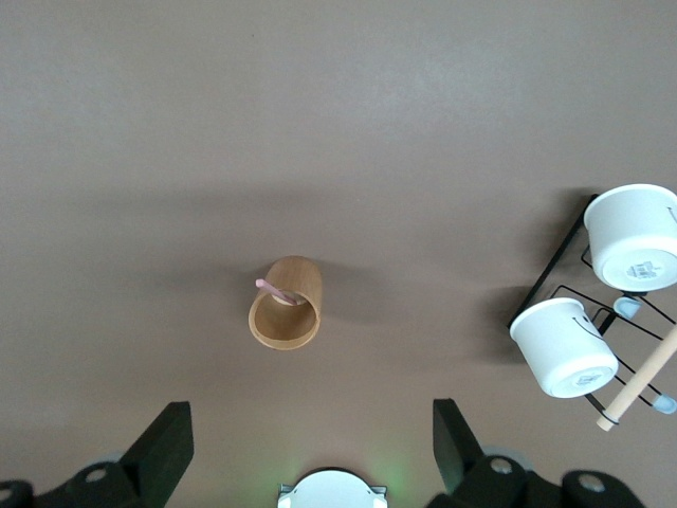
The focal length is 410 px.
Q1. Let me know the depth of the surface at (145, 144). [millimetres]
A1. roughly 537 millimetres

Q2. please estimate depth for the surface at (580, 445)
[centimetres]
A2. roughly 67.4 centimetres

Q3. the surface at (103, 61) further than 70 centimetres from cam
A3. no

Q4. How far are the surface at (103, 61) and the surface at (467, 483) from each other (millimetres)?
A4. roughly 603 millimetres

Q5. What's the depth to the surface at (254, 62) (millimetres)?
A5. roughly 507 millimetres

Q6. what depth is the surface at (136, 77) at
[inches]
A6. roughly 20.2 inches

